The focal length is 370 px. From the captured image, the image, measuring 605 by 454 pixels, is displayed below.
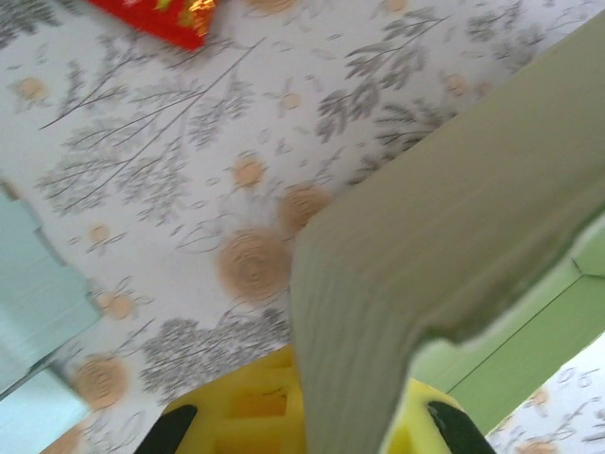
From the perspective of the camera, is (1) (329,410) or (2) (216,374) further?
(2) (216,374)

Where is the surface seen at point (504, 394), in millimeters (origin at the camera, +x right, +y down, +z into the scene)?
(105, 89, 193)

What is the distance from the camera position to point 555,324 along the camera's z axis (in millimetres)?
200

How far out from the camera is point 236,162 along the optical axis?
0.212 meters

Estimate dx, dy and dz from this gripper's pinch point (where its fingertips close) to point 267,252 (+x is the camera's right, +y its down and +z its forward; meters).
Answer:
(-0.024, -0.020, 0.116)

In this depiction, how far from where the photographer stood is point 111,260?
20.5cm

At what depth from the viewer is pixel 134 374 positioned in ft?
0.664

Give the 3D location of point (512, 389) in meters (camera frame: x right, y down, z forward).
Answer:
(0.110, 0.086, 0.193)

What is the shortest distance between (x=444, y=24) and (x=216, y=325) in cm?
22.6

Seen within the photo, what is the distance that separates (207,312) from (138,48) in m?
0.158

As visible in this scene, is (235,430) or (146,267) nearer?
(235,430)

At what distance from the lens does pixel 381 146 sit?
21.7 centimetres

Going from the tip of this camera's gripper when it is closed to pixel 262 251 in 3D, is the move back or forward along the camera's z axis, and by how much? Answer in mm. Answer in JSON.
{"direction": "forward", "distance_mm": 116}

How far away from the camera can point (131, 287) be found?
0.673 feet

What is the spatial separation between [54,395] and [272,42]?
0.760 feet

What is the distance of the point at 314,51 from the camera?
0.718ft

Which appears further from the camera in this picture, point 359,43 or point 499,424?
point 359,43

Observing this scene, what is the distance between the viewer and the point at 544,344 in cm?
19.8

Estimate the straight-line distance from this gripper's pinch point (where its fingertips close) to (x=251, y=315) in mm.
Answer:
119

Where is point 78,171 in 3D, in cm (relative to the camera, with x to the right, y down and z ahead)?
(-12.9, -3.2, 20.8)

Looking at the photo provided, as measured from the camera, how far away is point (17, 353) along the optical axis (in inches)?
7.07

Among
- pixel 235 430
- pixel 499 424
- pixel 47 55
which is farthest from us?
pixel 47 55

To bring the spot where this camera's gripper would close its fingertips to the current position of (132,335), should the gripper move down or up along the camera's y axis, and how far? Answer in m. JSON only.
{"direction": "down", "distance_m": 0.026}

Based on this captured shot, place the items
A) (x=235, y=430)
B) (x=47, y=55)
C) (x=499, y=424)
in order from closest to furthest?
(x=235, y=430), (x=499, y=424), (x=47, y=55)

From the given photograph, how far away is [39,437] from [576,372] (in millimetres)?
302

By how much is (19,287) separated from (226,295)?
0.105 metres

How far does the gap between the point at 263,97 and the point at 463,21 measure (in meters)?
0.133
